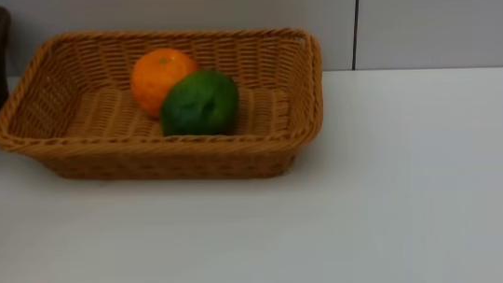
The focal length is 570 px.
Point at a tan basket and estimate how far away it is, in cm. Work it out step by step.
Pixel: (311, 80)
Edge pixels: (3, 107), (323, 103)
Size in pixels = √((323 − 3)² + (107 − 103)²) = 320 px
Real size ≈ 29.9 cm
Depth = focal length × real size / size in pixels = 570 × 29.9 / 320 = 53.3 cm
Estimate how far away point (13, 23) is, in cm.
64.2
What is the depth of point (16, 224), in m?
0.521
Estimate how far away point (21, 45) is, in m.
0.662
